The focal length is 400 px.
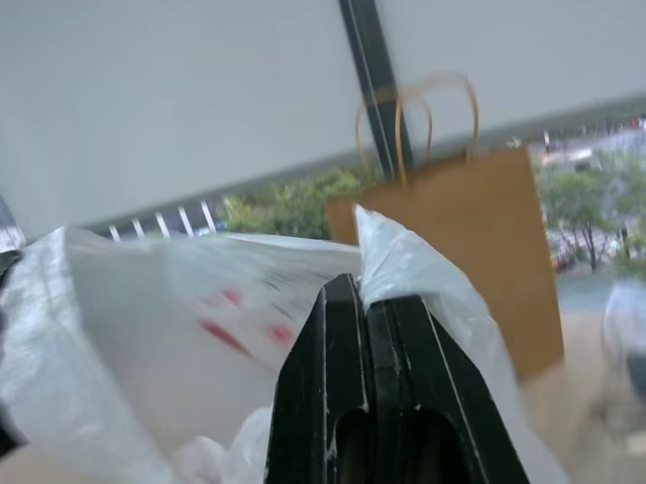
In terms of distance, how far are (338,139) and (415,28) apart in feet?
0.706

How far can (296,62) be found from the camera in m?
0.691

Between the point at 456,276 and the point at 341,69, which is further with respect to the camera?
the point at 341,69

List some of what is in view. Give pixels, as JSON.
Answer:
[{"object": "tall brown paper bag", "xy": [474, 232]}]

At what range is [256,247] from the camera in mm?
159

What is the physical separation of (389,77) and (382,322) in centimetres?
61.3

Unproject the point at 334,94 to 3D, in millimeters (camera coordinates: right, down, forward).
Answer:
(29, -255, 684)

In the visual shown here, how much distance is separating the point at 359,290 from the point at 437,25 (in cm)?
60.3

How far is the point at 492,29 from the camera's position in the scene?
1.788ft

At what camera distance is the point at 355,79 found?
0.657m

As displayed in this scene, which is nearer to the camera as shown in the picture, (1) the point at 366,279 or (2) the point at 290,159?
(1) the point at 366,279

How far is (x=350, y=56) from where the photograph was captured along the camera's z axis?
64.8 centimetres

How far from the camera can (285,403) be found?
0.061 meters

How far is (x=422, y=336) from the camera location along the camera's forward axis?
0.069m

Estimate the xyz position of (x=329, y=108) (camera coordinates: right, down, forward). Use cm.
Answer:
(2.1, -23.5, 69.8)

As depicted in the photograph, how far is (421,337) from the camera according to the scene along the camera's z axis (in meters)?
0.069

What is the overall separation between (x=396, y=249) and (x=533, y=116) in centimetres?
58.0
